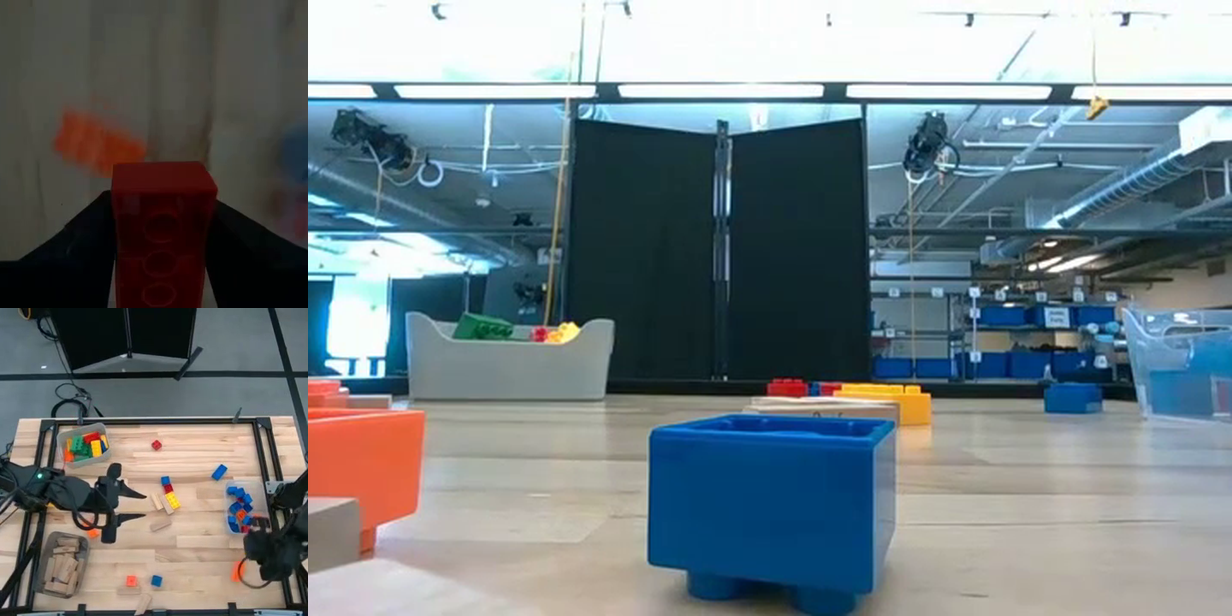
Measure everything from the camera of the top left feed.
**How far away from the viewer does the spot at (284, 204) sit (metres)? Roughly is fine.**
I'd say 0.21 metres.

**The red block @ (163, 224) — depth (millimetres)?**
I'd say 86 millimetres.

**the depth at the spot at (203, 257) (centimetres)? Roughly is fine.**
It's about 9 centimetres away.

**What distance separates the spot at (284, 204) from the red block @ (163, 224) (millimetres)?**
The distance is about 153 millimetres.

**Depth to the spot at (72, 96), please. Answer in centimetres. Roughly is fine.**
It's roughly 21 centimetres from the lens.

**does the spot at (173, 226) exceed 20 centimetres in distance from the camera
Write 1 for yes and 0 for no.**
0

